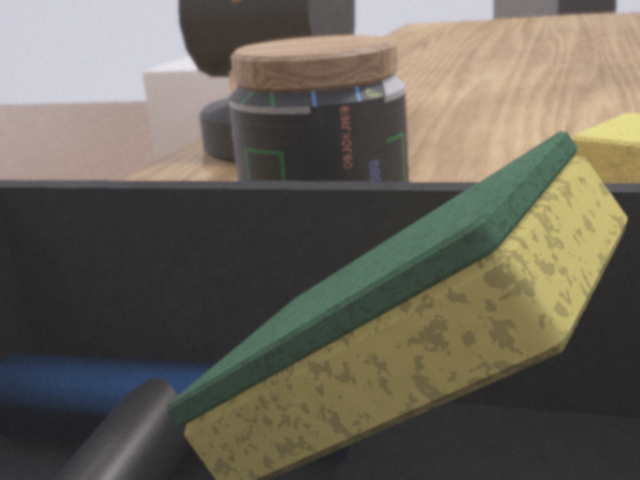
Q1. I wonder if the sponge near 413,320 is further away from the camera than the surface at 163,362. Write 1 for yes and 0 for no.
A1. 0

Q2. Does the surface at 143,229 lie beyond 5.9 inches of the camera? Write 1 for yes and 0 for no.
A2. 1

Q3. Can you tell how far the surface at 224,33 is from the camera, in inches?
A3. ~23.0 inches

